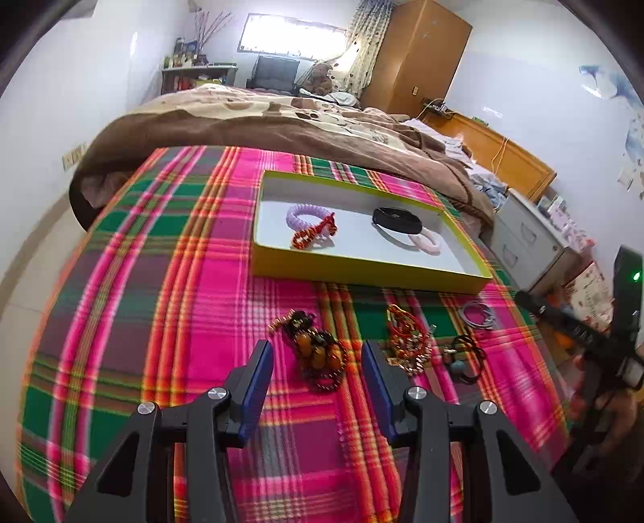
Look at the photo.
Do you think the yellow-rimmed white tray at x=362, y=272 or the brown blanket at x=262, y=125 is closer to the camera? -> yellow-rimmed white tray
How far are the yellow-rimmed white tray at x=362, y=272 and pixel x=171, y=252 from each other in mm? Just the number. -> 174
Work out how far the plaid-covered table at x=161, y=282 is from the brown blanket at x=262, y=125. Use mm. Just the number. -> 736
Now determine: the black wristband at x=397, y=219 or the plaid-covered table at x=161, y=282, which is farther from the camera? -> black wristband
